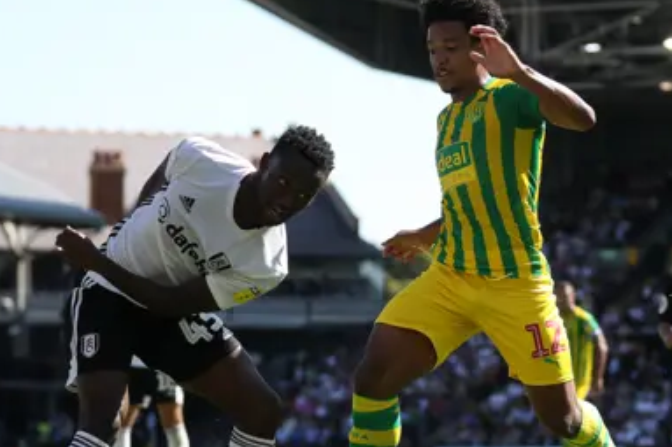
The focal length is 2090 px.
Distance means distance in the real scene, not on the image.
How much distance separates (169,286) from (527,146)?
189 cm

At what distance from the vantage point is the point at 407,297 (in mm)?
9714

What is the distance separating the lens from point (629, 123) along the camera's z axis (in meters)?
53.2

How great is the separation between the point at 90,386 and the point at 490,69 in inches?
82.8

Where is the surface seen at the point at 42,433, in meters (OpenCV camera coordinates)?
(-6.38, 4.59, 45.33)

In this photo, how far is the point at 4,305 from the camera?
206 feet

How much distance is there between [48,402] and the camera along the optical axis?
52.7 meters

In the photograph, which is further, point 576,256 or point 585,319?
point 576,256

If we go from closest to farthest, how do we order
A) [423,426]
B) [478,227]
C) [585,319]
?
[478,227], [585,319], [423,426]

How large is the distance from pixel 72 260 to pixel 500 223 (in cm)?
210

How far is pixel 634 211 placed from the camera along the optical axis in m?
49.1

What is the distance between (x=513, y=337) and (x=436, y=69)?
1.28 metres

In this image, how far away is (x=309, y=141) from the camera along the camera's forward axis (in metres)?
8.36

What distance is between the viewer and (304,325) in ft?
189

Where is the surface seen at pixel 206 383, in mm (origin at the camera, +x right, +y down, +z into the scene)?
(-558, 686, 8946)

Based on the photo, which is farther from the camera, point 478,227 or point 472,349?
point 472,349

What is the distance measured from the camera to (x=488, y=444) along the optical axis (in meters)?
42.7

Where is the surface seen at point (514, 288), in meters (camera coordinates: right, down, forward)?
(0.82, 0.30, 9.56)

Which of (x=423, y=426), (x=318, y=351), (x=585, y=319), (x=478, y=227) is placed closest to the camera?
(x=478, y=227)

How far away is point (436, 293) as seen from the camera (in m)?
9.64

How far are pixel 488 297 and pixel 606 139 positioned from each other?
44.3 m

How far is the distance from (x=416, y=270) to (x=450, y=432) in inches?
451

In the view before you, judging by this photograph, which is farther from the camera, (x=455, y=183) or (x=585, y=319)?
(x=585, y=319)
